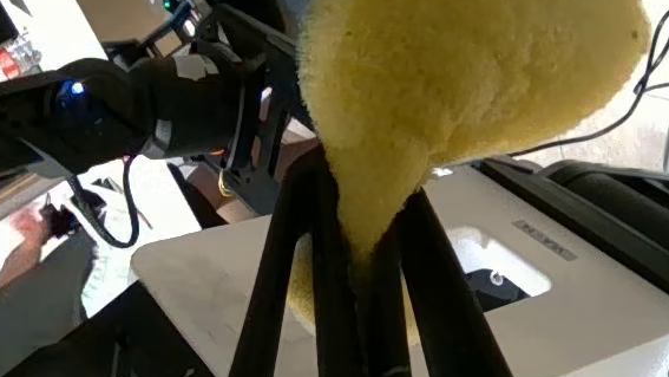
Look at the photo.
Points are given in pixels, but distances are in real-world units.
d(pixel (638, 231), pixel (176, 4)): 88.9 inches
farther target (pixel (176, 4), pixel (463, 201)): pixel (176, 4)
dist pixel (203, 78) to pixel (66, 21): 30.1 inches
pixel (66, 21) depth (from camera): 50.1 inches
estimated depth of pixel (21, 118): 21.3 inches
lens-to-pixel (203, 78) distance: 24.4 inches
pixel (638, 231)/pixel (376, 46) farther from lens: pixel (638, 231)
